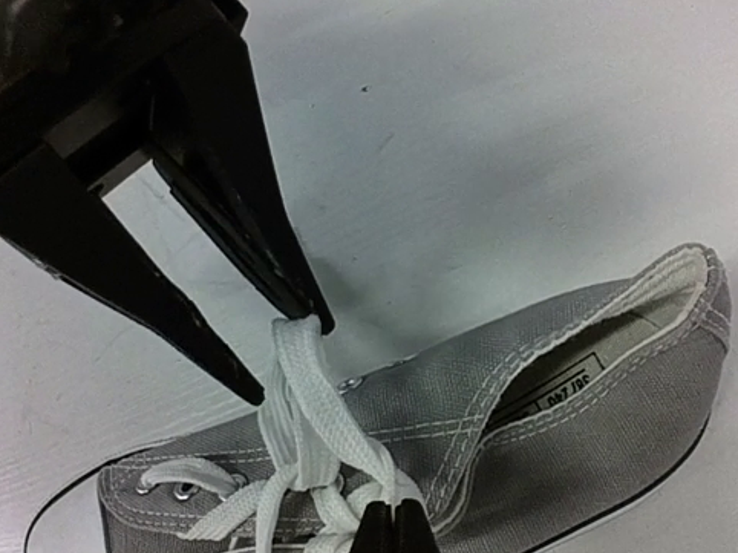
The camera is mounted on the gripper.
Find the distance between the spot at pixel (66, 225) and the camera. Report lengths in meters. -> approximately 0.094 metres
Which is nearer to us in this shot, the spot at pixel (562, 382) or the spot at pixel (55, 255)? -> the spot at pixel (55, 255)
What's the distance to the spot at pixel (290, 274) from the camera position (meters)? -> approximately 0.125 metres
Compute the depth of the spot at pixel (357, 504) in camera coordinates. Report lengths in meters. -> approximately 0.118 metres
